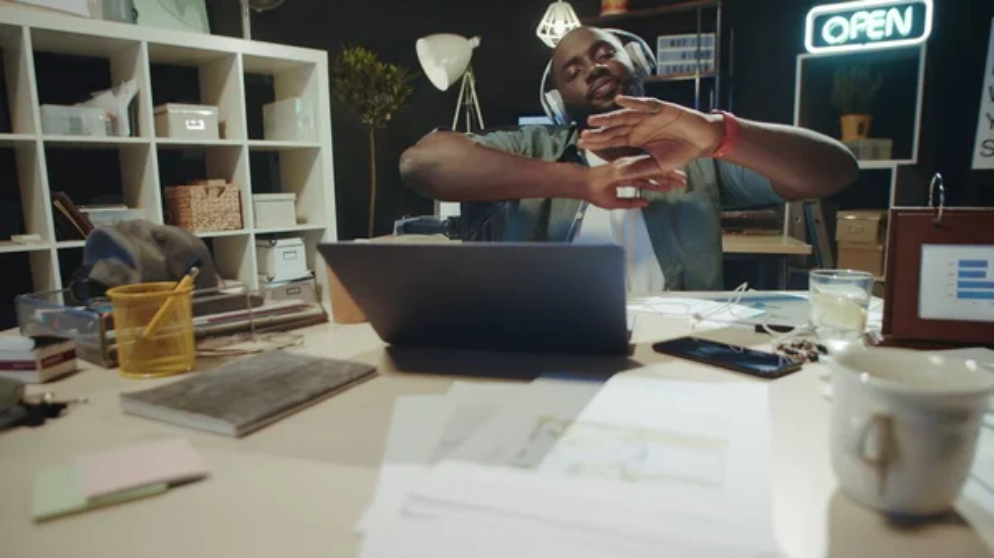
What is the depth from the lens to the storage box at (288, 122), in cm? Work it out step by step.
Opposite edges: (262, 119), (314, 119)
Physical span across the view ≈ 26.2 cm
Apparent span = 314 − 262 = 52 px
Focal length ≈ 650 px
Depth = focal length × physical span / apparent span = 650 × 26.2 / 52 = 327.5 cm
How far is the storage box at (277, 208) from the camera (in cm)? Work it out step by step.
Opposite edges: (253, 211), (296, 211)
Physical span across the view ≈ 21.0 cm
Apparent span = 296 − 253 = 43 px
Depth = focal length × physical span / apparent span = 650 × 21.0 / 43 = 317.4 cm
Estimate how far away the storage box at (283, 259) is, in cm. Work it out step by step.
Opposite edges: (257, 260), (307, 260)
Physical span across the view ≈ 24.8 cm
Apparent span = 307 − 257 = 50 px
Depth = focal length × physical span / apparent span = 650 × 24.8 / 50 = 322.4 cm
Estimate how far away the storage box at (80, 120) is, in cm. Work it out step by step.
Opposite edges: (40, 119), (111, 122)
Physical span across the view ≈ 27.0 cm
Apparent span = √((111 − 40)² + (122 − 119)²) = 71 px
Depth = focal length × physical span / apparent span = 650 × 27.0 / 71 = 247.2 cm
